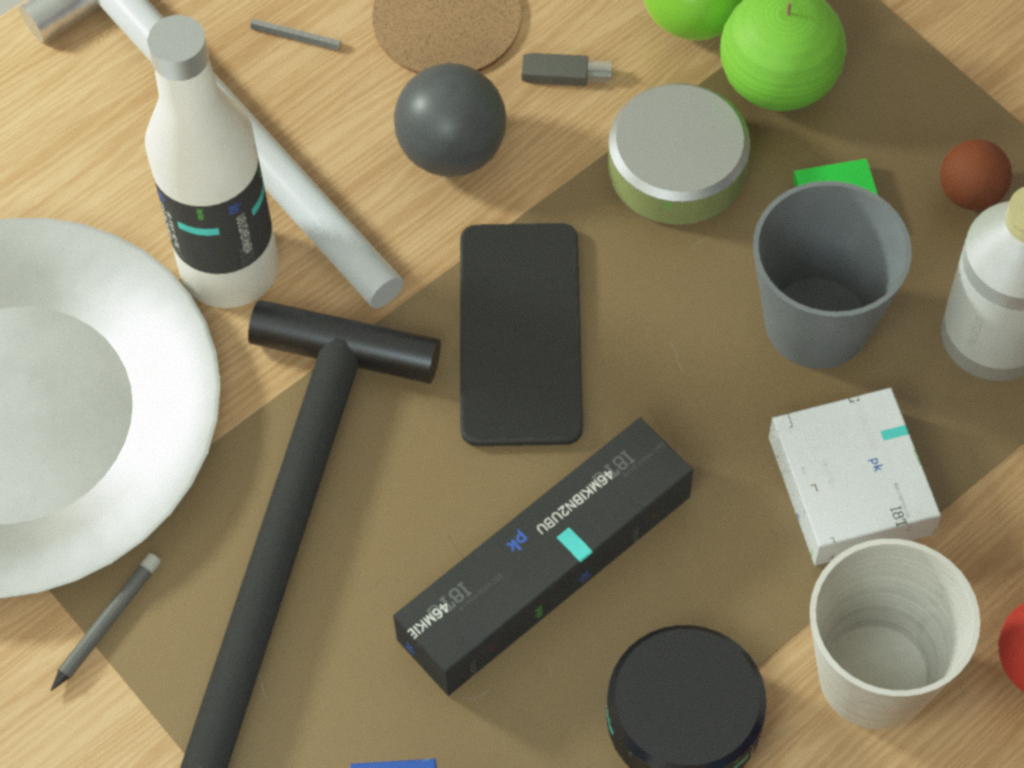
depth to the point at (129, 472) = 1.38m.
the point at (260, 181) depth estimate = 1.36m.
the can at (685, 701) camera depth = 1.28m.
